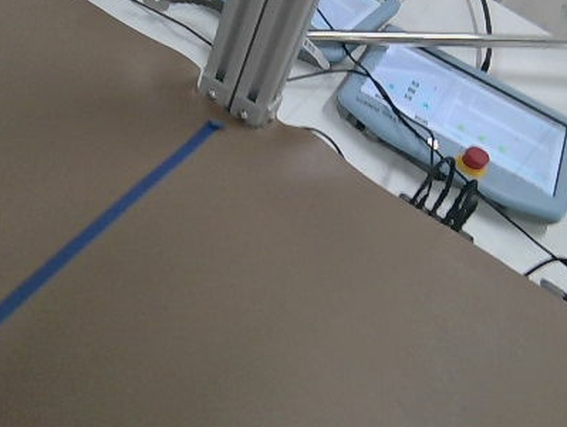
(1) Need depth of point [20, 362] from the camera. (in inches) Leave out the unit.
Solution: 15.1
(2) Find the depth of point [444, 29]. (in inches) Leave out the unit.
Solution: 38.9
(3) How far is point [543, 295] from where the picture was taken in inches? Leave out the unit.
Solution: 21.3
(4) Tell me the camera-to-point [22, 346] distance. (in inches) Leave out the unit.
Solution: 15.3
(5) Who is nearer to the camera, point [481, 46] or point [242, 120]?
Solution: point [242, 120]
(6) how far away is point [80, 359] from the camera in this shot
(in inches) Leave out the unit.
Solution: 15.5
